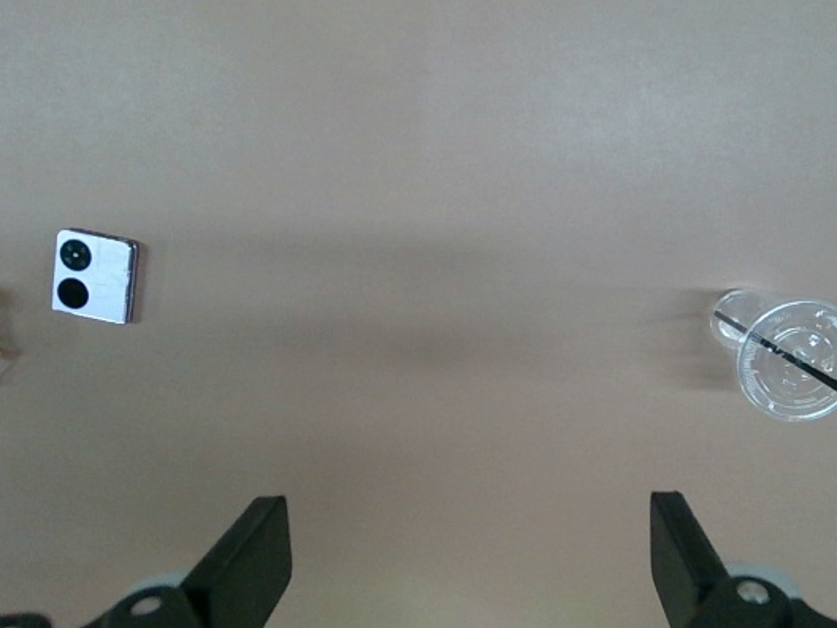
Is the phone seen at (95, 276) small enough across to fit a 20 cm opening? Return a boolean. True
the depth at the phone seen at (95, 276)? About 61.0 cm
